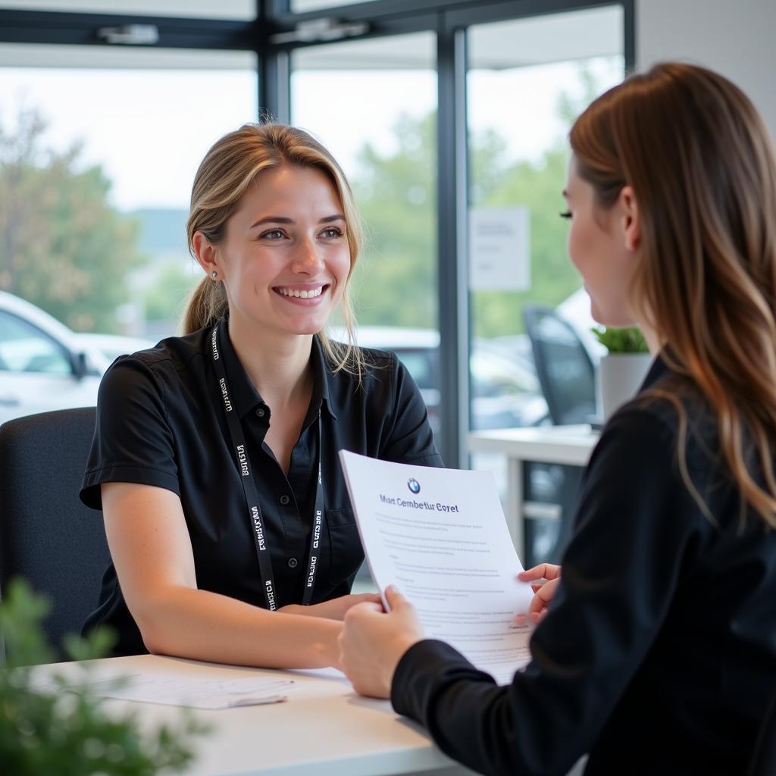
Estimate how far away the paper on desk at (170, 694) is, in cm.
189.9
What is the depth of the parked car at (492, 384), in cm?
393.1
